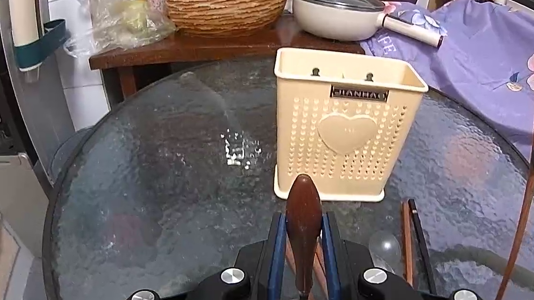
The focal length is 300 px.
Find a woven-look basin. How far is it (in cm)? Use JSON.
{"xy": [226, 3], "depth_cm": 68.0}
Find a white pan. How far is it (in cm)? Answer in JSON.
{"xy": [334, 11], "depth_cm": 73.2}
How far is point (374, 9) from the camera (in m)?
0.76
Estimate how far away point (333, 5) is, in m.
0.73
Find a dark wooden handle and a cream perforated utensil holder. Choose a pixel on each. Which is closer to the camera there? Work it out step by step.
Dark wooden handle: pixel (303, 230), depth ≈ 11.4 cm
Cream perforated utensil holder: pixel (345, 133), depth ≈ 28.3 cm
Depths: 11.4 < 28.3
Closer to the camera: dark wooden handle
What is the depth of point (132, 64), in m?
0.69
